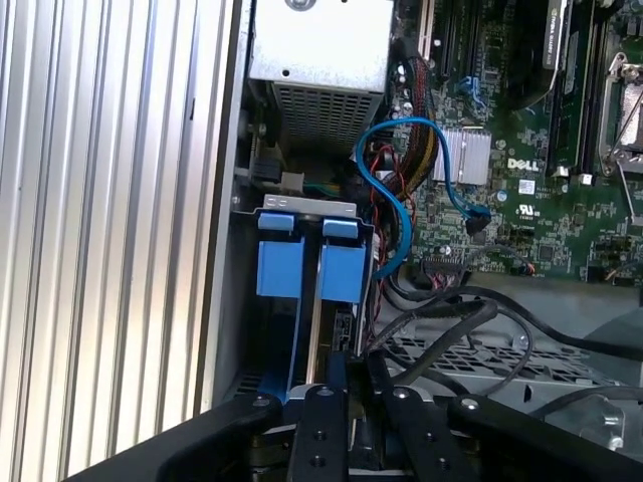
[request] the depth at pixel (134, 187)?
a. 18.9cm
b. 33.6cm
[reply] b. 33.6cm
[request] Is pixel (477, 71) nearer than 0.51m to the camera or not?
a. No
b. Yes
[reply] b. Yes
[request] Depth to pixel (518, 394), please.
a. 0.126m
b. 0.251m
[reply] b. 0.251m
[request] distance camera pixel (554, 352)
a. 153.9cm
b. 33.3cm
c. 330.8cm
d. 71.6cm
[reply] b. 33.3cm
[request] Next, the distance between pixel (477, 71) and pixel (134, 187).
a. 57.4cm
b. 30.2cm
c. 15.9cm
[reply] b. 30.2cm
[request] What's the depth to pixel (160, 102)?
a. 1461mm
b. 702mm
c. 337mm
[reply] c. 337mm
